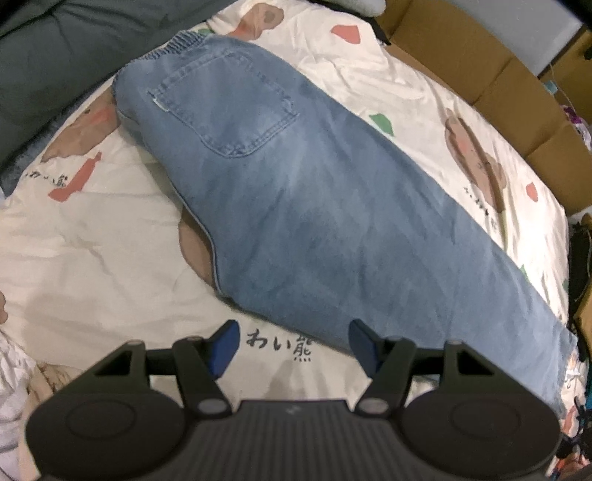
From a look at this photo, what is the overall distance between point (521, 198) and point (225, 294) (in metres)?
0.572

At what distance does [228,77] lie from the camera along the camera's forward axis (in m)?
0.282

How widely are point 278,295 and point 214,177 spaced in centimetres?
13.2

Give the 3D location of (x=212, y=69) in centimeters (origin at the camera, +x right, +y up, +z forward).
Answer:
(-10.0, 24.0, 27.4)

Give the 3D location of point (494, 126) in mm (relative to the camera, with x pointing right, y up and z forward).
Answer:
(506, 334, 487)

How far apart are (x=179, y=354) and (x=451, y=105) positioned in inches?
24.24

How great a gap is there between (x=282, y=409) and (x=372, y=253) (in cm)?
24.6

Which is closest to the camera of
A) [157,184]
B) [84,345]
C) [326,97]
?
[84,345]

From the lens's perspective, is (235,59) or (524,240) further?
(524,240)

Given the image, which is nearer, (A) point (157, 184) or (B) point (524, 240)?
(A) point (157, 184)

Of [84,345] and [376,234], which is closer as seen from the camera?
[84,345]

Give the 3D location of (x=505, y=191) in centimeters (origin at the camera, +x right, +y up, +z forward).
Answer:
(40.3, 12.9, 39.1)

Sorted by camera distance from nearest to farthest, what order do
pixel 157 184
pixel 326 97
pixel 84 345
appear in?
pixel 84 345
pixel 157 184
pixel 326 97

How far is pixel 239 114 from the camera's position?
0.282m

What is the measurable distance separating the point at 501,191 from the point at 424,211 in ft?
0.768

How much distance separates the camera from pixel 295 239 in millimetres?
273

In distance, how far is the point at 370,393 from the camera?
66 mm

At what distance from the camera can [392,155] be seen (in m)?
0.333

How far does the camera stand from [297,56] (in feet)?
1.176

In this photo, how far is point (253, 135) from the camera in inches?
11.13

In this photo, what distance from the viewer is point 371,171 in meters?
0.318

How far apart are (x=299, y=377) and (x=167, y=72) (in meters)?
0.374

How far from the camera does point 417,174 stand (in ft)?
1.090
